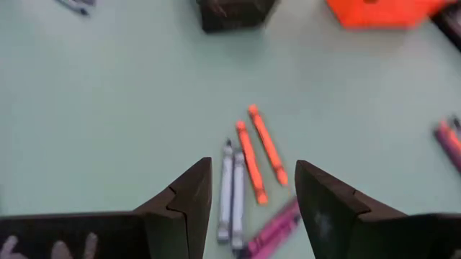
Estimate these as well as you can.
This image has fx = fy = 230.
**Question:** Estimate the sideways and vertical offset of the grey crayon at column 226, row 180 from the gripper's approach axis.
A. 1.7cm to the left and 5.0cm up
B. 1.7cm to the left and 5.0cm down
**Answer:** B

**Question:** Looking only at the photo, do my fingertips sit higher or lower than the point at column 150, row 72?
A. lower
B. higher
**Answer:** A

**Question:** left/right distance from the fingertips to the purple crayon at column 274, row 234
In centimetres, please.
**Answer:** 2.0cm to the right

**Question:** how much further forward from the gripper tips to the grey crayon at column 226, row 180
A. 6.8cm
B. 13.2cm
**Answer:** A

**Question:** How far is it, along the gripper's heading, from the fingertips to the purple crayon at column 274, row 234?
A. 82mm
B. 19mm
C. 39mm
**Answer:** C

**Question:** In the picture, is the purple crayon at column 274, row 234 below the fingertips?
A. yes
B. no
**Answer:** A

